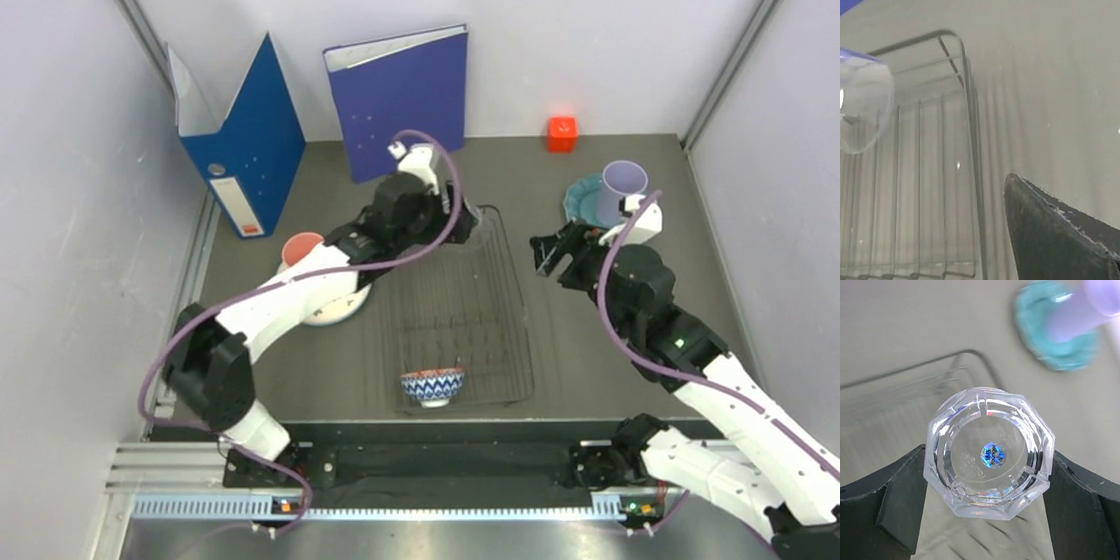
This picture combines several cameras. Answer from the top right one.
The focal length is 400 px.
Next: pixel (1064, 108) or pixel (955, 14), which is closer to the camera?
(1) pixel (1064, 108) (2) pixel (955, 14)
(1)
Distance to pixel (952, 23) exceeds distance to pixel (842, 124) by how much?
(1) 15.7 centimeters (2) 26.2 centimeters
(2)
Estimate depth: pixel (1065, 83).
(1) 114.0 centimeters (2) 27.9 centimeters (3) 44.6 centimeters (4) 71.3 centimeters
(3)
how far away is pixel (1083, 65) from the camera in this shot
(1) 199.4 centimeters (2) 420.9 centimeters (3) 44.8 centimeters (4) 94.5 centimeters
(3)
